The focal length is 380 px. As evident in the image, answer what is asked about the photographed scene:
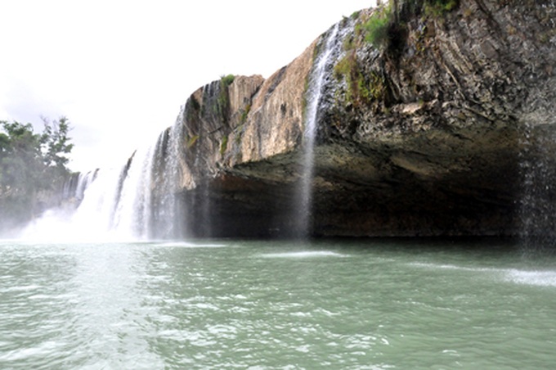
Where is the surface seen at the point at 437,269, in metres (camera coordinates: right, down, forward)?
(2.95, 1.56, 6.93)

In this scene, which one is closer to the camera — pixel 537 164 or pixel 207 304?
pixel 207 304

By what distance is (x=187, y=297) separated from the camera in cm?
483

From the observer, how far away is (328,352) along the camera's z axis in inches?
112

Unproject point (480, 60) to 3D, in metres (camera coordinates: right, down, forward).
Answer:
(3.90, -2.39, 7.24)

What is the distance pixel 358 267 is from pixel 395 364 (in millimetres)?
4944

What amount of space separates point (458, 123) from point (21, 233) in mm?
39716

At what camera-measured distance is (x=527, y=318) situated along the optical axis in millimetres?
3594

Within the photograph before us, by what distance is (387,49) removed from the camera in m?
8.79

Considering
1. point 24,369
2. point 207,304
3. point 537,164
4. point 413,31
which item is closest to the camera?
point 24,369

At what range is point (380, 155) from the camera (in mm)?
11703

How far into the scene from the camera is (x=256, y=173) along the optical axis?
15.7m

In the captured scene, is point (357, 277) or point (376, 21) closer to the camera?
point (357, 277)

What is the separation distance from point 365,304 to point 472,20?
19.3 ft

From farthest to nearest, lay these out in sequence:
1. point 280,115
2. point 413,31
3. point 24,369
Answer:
point 280,115, point 413,31, point 24,369

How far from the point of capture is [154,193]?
76.5 ft

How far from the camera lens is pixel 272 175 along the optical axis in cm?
1552

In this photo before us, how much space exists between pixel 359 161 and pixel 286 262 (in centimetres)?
533

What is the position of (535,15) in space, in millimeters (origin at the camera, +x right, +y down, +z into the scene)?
(4420, -2907, 6430)

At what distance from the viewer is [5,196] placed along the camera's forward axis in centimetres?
3822

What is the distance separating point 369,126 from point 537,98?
12.9ft

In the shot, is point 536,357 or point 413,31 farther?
point 413,31

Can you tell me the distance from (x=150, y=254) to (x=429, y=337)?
9520 millimetres
